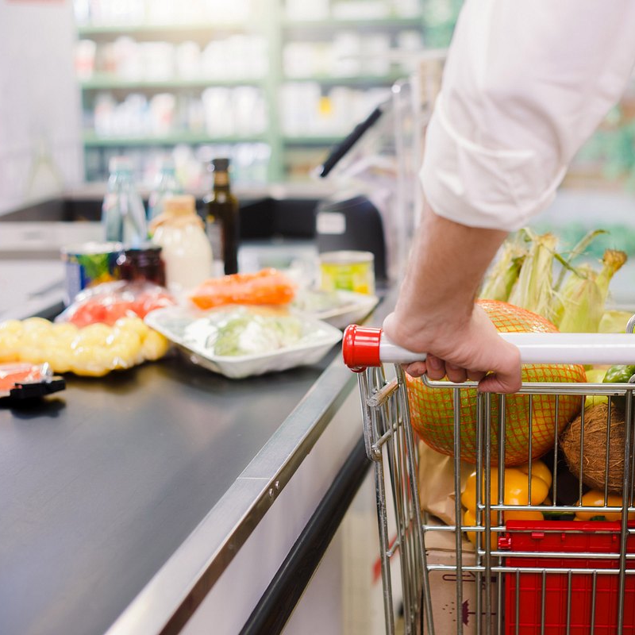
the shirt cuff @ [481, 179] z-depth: 131 cm
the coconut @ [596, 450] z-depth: 162 cm
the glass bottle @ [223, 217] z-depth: 246 cm
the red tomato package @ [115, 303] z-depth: 213 cm
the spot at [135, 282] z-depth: 222 cm
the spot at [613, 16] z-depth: 129 cm
